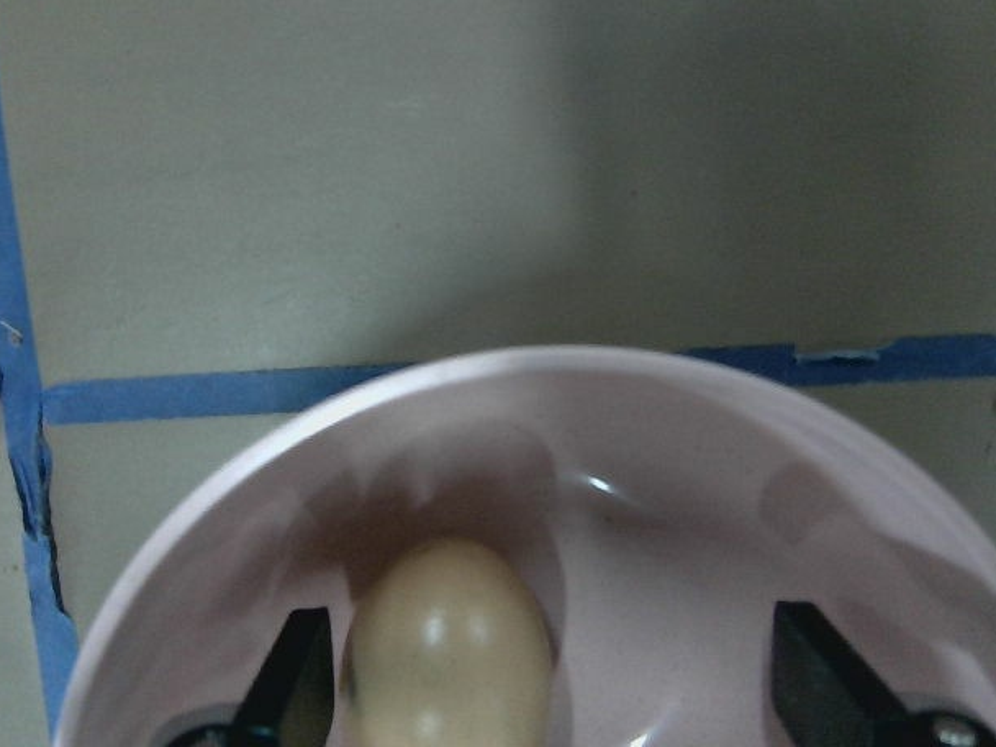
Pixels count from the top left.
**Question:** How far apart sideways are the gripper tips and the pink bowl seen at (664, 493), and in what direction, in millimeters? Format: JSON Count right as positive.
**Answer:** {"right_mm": 26}

